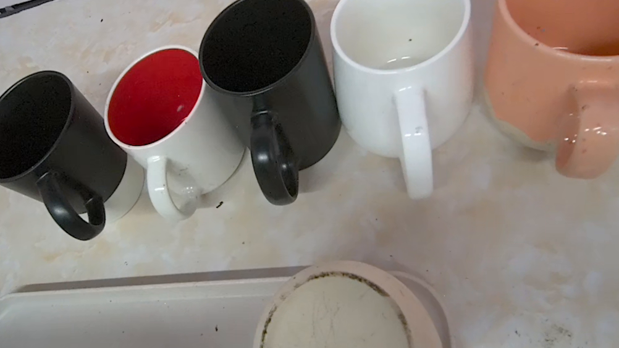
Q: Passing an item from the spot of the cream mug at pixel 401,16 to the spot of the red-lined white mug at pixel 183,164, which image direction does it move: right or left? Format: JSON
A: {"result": "left"}
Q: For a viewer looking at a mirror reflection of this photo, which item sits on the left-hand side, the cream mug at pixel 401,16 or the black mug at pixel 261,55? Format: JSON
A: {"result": "the cream mug"}
